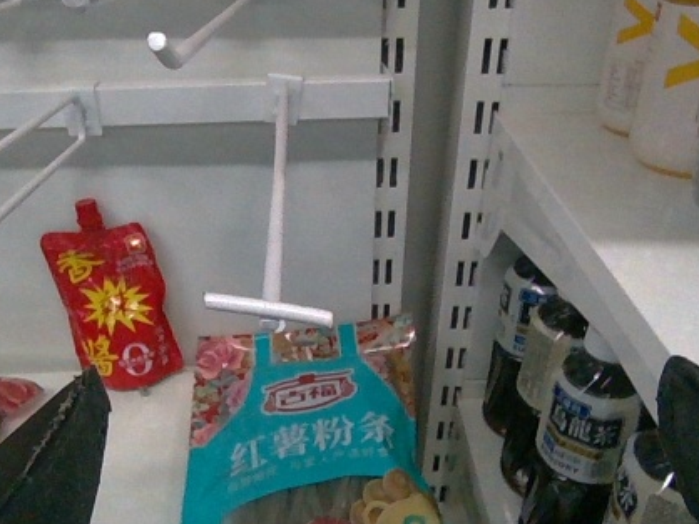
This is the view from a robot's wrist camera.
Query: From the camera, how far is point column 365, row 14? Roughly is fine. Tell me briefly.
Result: Point column 365, row 14 sits about 49 cm away.
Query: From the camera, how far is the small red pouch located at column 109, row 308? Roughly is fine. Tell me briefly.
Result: The small red pouch located at column 109, row 308 sits about 57 cm away.
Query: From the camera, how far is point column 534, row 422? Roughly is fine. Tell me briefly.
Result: Point column 534, row 422 sits about 54 cm away.
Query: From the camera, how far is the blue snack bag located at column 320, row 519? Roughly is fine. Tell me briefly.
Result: The blue snack bag located at column 320, row 519 sits about 43 cm away.
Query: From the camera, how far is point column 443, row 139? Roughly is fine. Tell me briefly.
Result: Point column 443, row 139 sits about 58 cm away.
